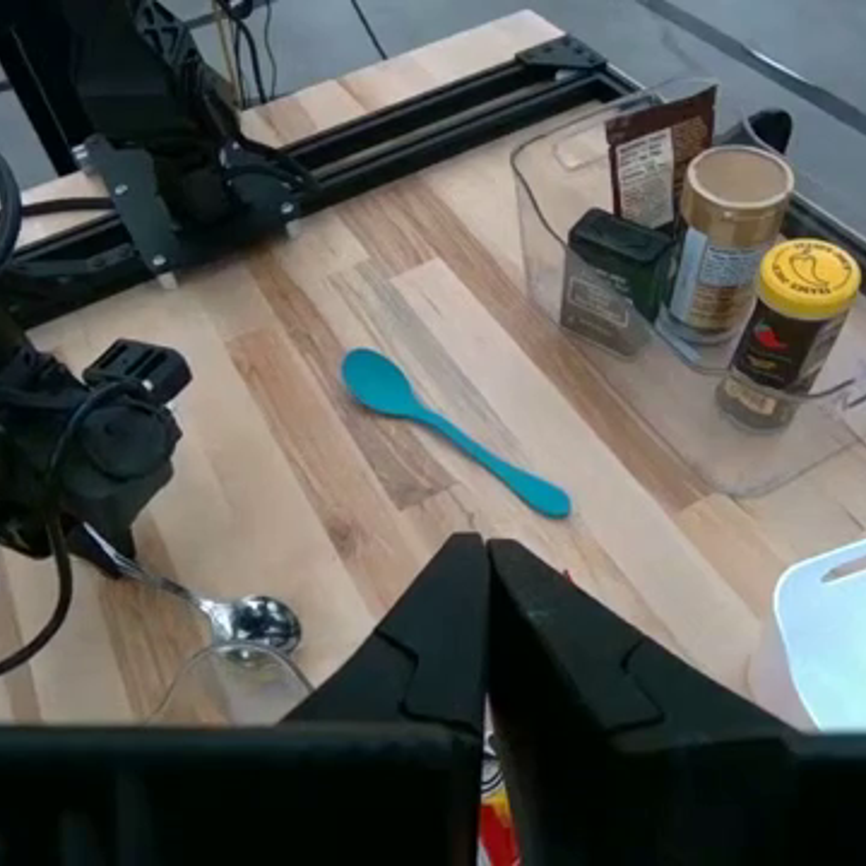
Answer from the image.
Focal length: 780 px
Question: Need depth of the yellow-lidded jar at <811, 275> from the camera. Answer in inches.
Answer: 15.6 in

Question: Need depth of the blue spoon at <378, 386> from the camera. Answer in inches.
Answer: 20.3 in

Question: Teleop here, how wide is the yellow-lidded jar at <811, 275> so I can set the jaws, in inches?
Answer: 1.8 in

